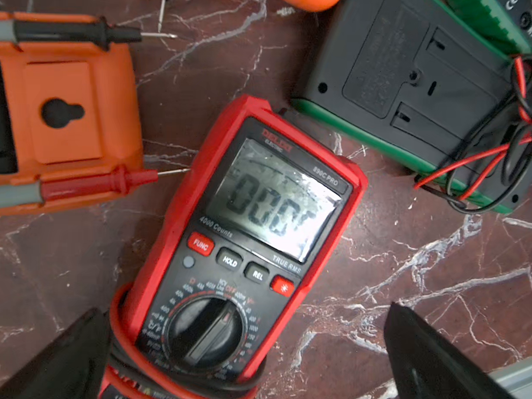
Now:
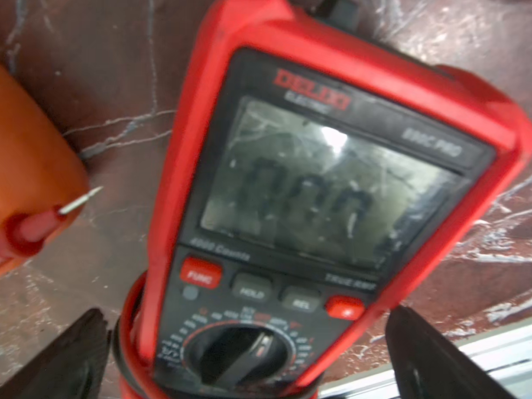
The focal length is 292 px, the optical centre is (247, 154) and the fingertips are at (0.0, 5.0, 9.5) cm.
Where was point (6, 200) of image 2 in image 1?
[123, 154]
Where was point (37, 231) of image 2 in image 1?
[139, 178]
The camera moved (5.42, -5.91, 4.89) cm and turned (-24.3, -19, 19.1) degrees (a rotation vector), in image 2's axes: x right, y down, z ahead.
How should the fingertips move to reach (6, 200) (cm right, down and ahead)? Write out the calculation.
Match in image 1: (123, 154)
Lens distortion: small
Corrected for the turn = (123, 154) rotated by (24.3, 19, -19.1) degrees = (208, 55)
Parallax in x = 208 − 6 = 202 px
Pixels from centre = 208 − 247 = -39 px
Depth = (focal length × move right − pixels from centre × move ahead) / parallax = (292 × 5.42 − (-39) × 4.89) / 202 = (1582.64 − (-190.71)) / 202 = 1773.35 / 202 = 8.8 cm
Right of the camera = (x − centre x) × depth / focal length = (6 − 247) × 8.8 / 292 = -7.3 cm
Down from the camera = (y − centre y) × depth / focal length = (200 − 154) × 8.8 / 292 = 1.4 cm
Offset = (right, down, depth) − fingertips = (-7.3, 1.4, 8.8) − (0.0, 5.0, 9.5) = (-7.3, -3.6, -0.7) cm
Between the fingers? no
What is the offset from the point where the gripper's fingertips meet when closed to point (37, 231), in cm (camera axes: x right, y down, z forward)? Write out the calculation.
Match in image 1: (139, 178)
Lens distortion: small
Corrected for the turn = (139, 178) rotated by (24.3, 19, -19.1) degrees = (231, 72)
Parallax in x = 231 − 37 = 194 px
Pixels from centre = 231 − 247 = -16 px
Depth = (focal length × move right − pixels from centre × move ahead) / parallax = (292 × 5.42 − (-16) × 4.89) / 194 = (1582.64 − (-78.24)) / 194 = 1660.88 / 194 = 8.6 cm
Right of the camera ≈ -6.2 cm
Down from the camera ≈ 2.1 cm
Offset = (right, down, depth) − fingertips = (-6.2, 2.1, 8.6) − (0.0, 5.0, 9.5) = (-6.2, -2.9, -0.9) cm
Between the fingers? no
